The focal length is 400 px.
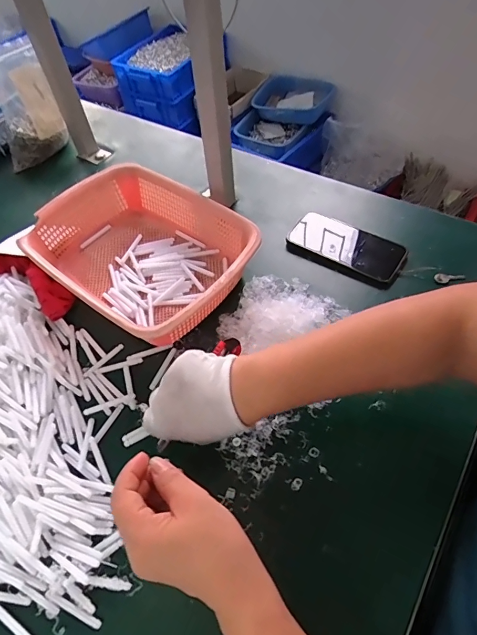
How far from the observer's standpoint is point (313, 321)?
0.488m

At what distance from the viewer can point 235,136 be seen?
145.4cm

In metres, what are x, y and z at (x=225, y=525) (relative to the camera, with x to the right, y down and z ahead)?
(-0.010, 0.156, 0.300)

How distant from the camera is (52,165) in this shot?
0.764 meters

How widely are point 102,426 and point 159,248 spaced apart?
26.9 centimetres

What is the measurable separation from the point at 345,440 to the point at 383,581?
0.126 m

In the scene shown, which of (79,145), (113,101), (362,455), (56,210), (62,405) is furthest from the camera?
(113,101)

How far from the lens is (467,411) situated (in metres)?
0.411

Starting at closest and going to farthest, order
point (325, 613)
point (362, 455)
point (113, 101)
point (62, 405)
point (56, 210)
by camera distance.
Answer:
1. point (325, 613)
2. point (362, 455)
3. point (62, 405)
4. point (56, 210)
5. point (113, 101)

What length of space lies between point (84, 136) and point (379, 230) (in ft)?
1.798

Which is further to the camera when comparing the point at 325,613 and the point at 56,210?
the point at 56,210

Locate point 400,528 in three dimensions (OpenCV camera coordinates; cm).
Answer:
(15.0, 19.6, 37.1)

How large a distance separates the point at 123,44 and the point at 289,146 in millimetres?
740

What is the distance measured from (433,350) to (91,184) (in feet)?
1.618

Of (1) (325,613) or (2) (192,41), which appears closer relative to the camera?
(1) (325,613)

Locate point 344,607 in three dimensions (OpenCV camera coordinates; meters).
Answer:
(0.090, 0.247, 0.340)

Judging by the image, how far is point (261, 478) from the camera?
15.92 inches

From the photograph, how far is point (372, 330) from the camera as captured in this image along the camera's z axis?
1.203 ft

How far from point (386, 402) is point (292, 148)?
1233 mm

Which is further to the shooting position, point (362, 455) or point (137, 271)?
point (137, 271)

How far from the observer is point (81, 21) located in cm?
171.8

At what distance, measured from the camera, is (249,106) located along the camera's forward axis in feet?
4.853

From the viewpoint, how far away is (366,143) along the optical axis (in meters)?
1.339
